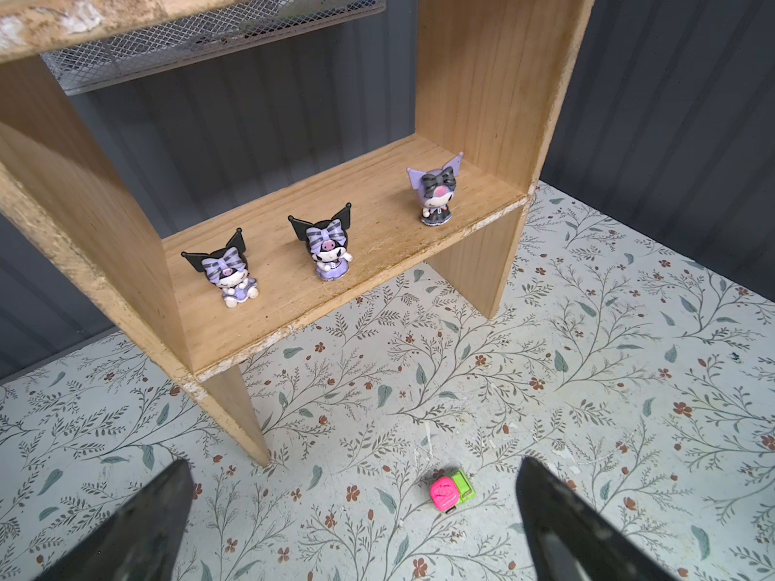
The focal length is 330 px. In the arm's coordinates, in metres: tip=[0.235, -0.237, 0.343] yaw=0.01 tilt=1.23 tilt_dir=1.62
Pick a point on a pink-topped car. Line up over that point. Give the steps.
Pink-topped car: pixel (450, 490)
Going straight down, the gripper lands: below the image
Gap right in the image ≈ 0.071 m
Gap up in the image ≈ 0.067 m
Image right, in the arm's axes = (cos(yaw), sin(yaw)) = (cos(0.01), sin(0.01)) = (1.000, 0.010)
Image up, in the arm's axes = (-sin(yaw), cos(yaw)) = (-0.010, 1.000)
Move = gap right × image right + gap up × image up = 0.071 × (1.000, 0.010) + 0.067 × (-0.010, 1.000) = (0.070, 0.068) m
New position = tip + move = (0.235, -0.237) + (0.070, 0.068) = (0.305, -0.169) m
Length of the move = √(0.070² + 0.068²) = 0.098 m
Lined up before moving (within 0.02 m)? 0.098 ≥ 0.02, so no
